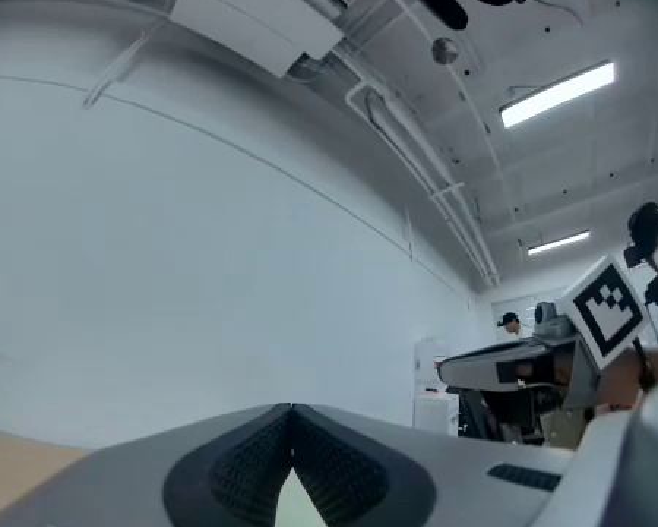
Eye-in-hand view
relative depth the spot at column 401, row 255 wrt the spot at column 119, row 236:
1599 millimeters.
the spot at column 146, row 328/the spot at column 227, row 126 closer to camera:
The spot at column 146, row 328.
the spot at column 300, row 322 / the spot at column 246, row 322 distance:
289 millimeters.
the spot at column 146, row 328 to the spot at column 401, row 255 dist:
2095 millimeters.
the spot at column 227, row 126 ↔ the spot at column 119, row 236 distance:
880 millimeters.
